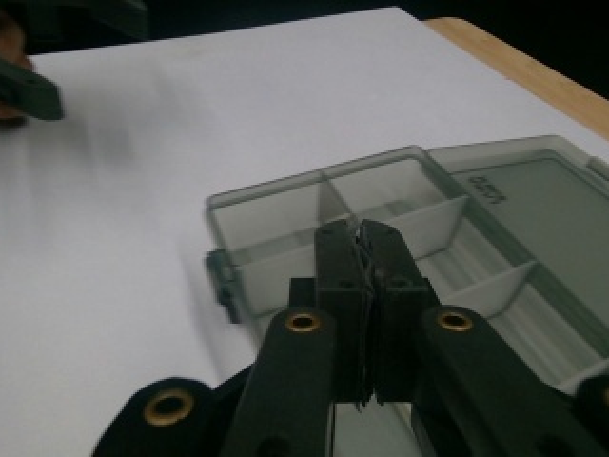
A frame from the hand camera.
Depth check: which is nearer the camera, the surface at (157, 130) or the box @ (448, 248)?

It looks like the box @ (448, 248) is nearer.

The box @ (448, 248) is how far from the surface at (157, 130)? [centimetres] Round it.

About 23 cm.

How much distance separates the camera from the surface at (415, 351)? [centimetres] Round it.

Roughly 8 cm.

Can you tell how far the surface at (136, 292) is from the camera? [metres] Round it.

Its depth is about 0.22 m.

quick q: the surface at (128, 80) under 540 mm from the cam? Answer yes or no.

yes

